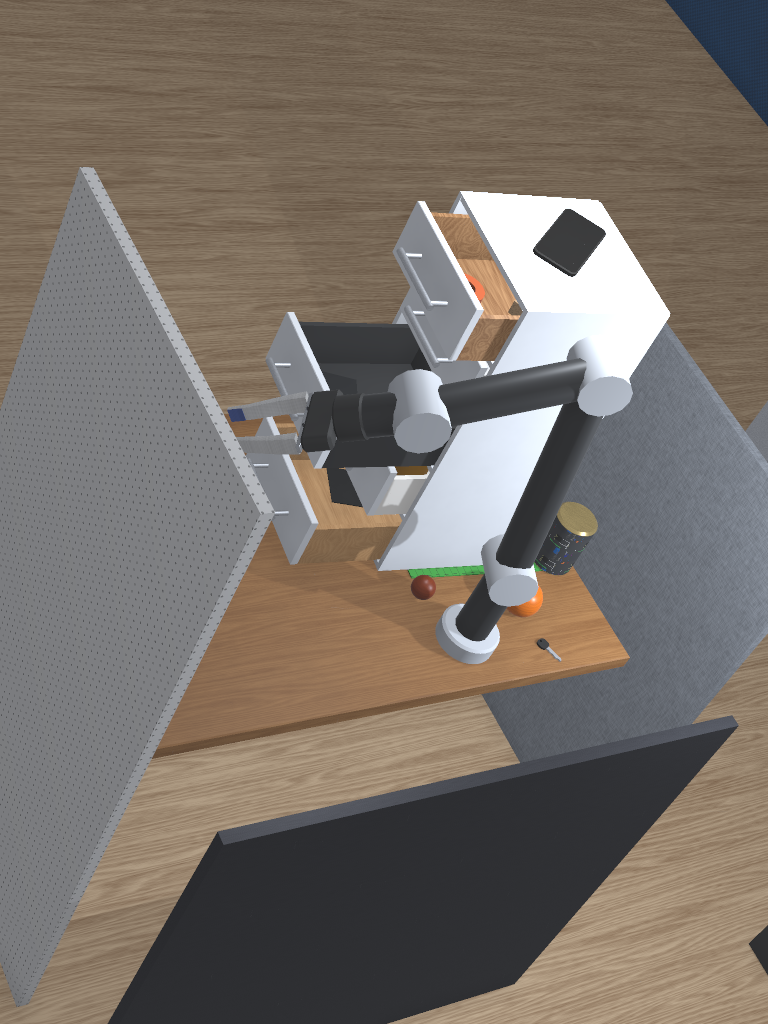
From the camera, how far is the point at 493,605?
107.49 inches

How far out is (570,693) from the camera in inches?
139.20

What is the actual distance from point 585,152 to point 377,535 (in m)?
2.90

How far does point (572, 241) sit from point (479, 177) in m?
2.54

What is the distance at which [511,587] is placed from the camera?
105.62 inches

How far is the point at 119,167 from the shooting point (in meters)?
4.51

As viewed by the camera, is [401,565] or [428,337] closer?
[428,337]

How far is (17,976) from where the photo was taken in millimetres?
2914

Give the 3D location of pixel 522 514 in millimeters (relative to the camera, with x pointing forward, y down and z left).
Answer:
(2604, 4, -199)

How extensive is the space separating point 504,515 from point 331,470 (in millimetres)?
298

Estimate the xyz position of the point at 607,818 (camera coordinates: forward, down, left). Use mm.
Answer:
(2839, 480, -350)

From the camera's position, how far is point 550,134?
17.760ft

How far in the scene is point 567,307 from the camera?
2527 millimetres

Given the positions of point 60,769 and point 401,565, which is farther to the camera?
point 401,565

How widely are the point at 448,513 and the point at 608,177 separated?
2812mm

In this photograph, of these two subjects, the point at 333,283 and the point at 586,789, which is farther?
the point at 333,283

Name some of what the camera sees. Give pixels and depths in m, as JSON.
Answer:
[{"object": "ball", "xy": [423, 587], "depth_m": 2.828}]

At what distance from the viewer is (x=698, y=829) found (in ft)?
12.32
